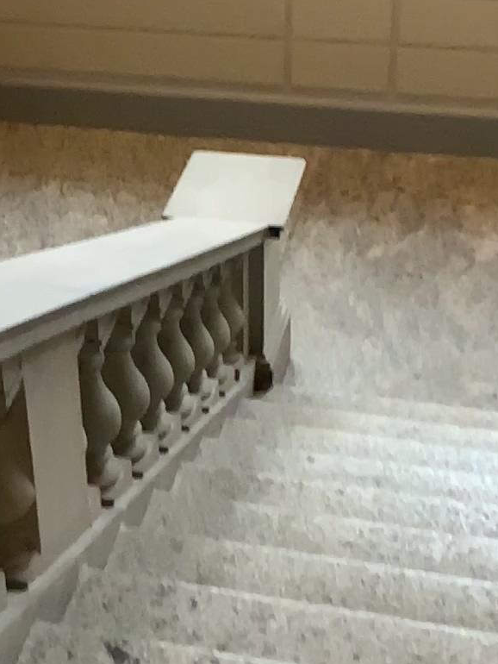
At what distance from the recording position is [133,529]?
12.1ft

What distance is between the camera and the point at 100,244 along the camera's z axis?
11.3 feet

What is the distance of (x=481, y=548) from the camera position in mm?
3834

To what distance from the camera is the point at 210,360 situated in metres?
4.89

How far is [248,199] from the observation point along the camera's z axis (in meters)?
4.45
